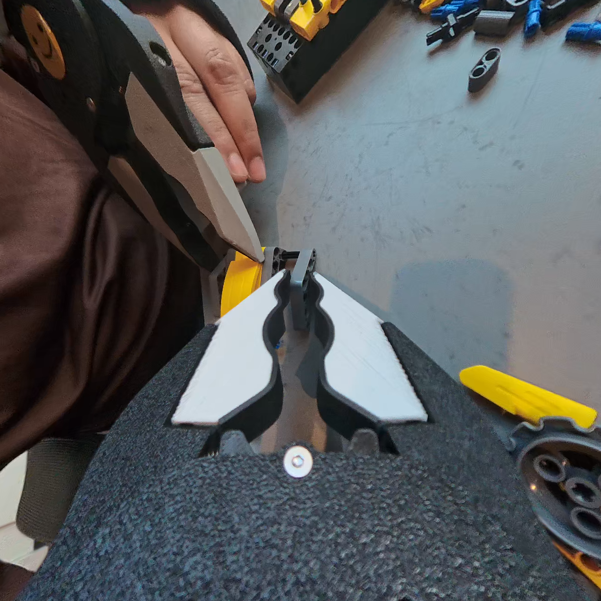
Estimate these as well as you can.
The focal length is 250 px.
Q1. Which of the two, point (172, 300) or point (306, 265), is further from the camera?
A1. Point (172, 300)

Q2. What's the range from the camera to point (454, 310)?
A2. Approx. 4.6 inches

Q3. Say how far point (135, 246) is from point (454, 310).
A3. Approx. 12.3 inches

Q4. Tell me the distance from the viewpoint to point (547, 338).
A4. Approx. 3.9 inches

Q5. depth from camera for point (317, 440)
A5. Approx. 5.4 inches

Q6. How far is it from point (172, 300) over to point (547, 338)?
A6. Approx. 13.1 inches

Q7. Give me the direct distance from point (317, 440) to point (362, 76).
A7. Approx. 8.8 inches

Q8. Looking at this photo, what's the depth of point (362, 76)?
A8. Approx. 6.4 inches

